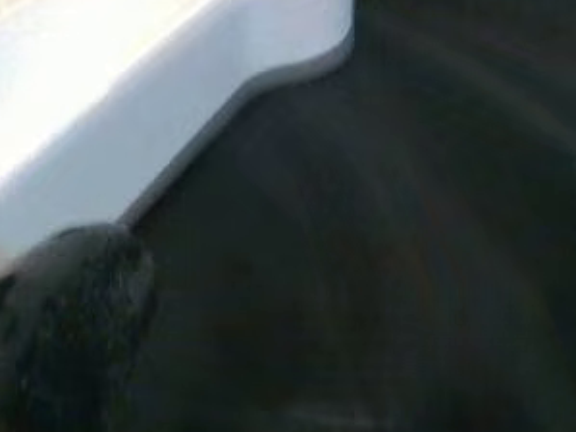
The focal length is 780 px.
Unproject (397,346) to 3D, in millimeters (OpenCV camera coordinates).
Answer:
(22, 26, 160)

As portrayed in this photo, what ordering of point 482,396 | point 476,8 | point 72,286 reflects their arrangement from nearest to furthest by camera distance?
1. point 72,286
2. point 482,396
3. point 476,8

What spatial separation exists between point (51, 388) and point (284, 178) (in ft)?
0.448

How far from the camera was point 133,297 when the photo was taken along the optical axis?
96 millimetres

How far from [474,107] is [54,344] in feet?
0.563

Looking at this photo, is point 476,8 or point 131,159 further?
point 476,8

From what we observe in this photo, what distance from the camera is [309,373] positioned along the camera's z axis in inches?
6.17

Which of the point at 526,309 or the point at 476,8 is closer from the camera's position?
the point at 526,309

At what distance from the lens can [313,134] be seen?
0.221m

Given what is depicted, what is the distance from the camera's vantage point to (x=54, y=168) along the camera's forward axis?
6.19 inches

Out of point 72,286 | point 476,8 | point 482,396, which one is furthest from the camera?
point 476,8

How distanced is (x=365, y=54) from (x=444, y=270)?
101 millimetres

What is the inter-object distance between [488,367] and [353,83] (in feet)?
0.368

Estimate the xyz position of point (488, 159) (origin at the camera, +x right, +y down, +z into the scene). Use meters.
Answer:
(0.053, -0.015, 0.204)

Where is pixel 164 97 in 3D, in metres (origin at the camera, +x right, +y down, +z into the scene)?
(-0.031, -0.030, 0.195)

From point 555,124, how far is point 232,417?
12.1cm

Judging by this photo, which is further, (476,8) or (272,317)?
(476,8)

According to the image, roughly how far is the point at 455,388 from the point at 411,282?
29 mm

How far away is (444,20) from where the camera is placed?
26.1 centimetres

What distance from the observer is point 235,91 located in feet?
0.746

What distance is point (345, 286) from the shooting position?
174 millimetres

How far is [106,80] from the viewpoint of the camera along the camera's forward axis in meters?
0.173

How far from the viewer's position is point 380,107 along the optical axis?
0.228 m
